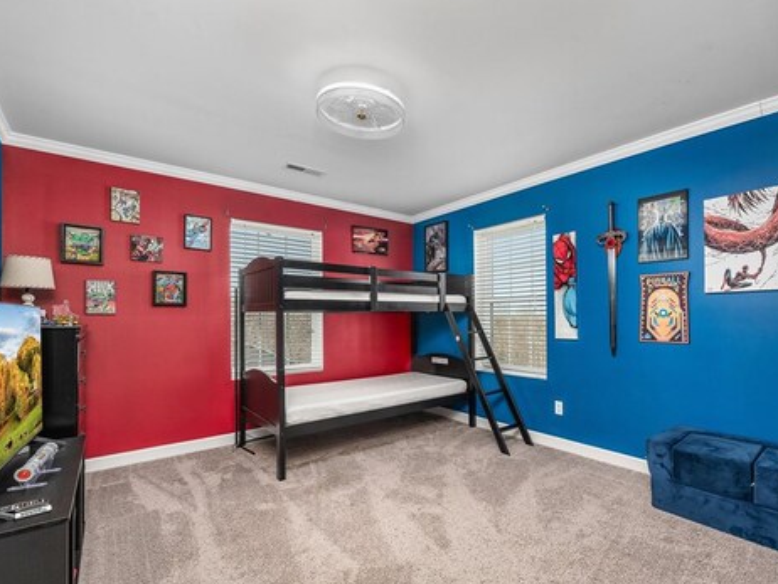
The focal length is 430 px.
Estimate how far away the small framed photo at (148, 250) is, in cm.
349.0
